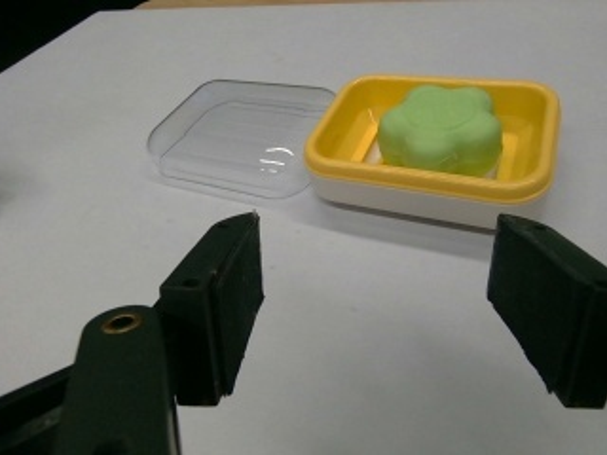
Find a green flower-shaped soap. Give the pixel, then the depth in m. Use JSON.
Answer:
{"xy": [439, 129], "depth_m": 0.199}

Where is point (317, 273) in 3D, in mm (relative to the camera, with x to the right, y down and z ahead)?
(8, 24, 218)

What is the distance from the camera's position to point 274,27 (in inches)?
17.47

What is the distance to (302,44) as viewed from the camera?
399 mm

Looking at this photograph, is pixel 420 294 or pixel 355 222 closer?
pixel 420 294

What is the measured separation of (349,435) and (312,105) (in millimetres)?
242

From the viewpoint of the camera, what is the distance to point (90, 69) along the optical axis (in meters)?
0.47

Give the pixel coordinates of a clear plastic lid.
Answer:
(232, 137)

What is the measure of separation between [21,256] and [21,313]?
51mm

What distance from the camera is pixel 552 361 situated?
73mm

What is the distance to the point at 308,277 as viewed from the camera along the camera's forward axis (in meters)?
0.22

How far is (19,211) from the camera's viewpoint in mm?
324

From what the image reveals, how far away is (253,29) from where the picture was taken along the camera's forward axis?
1.477ft

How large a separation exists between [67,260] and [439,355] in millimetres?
233

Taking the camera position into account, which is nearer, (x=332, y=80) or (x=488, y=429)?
(x=488, y=429)

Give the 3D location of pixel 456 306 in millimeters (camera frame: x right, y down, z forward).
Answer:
(71, 37, 186)

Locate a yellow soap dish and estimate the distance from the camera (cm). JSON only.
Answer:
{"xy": [433, 186], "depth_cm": 19.5}

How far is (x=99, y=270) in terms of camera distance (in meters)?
0.26

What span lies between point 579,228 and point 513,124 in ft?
0.25

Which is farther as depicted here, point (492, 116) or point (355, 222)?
point (355, 222)
